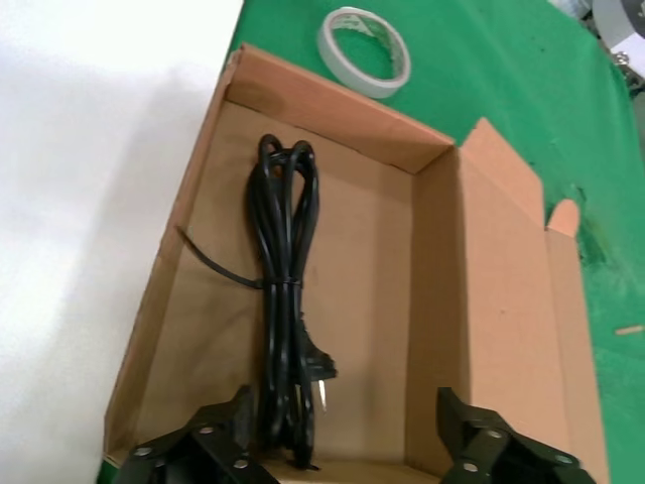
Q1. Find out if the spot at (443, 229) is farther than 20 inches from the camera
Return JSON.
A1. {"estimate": false}

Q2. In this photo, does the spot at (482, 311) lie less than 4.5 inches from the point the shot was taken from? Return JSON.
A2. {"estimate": false}

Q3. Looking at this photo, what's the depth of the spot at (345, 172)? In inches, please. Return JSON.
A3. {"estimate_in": 12.4}

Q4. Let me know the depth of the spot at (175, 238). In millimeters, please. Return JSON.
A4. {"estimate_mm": 216}

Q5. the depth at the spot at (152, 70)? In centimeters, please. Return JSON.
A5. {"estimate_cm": 26.4}

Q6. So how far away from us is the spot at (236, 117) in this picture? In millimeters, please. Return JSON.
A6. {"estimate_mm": 283}

